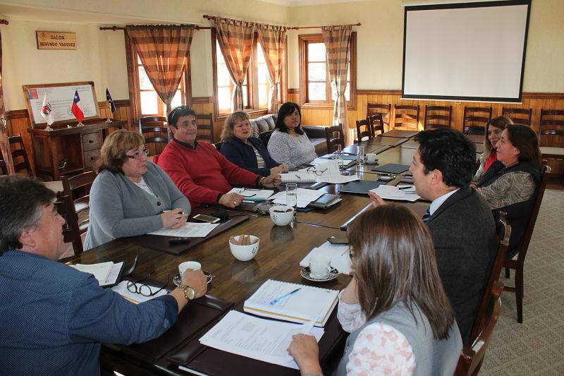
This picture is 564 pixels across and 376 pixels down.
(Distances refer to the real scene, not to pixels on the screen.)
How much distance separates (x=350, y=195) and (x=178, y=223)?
3.63 feet

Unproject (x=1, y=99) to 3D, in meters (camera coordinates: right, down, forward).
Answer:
(-3.06, -0.96, 5.11)

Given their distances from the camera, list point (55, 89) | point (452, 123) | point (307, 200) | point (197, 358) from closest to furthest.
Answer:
point (197, 358) → point (307, 200) → point (55, 89) → point (452, 123)

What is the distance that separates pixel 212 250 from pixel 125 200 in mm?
598

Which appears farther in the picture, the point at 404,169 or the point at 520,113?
the point at 520,113

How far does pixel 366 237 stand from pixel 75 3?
4.76m

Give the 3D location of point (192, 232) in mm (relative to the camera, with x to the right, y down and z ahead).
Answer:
(-412, 204, 2145)

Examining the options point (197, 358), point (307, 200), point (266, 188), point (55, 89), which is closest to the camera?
point (197, 358)

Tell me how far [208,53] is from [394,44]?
298 cm

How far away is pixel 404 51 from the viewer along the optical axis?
736 centimetres

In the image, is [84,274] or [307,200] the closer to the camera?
[84,274]

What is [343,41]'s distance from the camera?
25.2ft

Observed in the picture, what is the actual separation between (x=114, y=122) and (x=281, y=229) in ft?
15.0

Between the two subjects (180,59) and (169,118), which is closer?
(169,118)

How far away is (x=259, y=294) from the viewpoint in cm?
154

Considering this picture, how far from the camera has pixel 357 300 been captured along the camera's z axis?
134cm

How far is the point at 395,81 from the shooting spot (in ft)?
24.9

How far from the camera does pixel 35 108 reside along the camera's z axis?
557cm

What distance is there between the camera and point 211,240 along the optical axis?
6.79ft

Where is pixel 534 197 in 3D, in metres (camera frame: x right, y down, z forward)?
(1.42, 0.06, 2.62)

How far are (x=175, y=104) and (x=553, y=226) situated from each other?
5.01m

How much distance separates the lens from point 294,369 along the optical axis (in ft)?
3.95

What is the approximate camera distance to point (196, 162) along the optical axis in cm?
310
